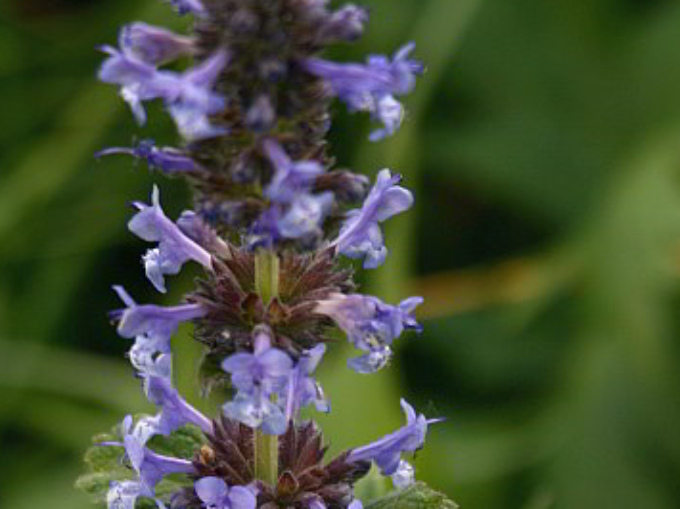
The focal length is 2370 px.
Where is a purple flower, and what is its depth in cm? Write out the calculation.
Location: (372, 85)
Edges: (303, 66), (410, 90)
Size in the image = sqrt((410 - 303)^2 + (90 - 66)^2) = 110 px
True size ≈ 1.5 cm
Depth = focal length * true size / size in the image = 2370 * 1.5 / 110 = 32.3 cm
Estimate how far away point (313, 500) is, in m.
0.334
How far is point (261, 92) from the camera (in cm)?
30.9
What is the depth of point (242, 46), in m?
0.309
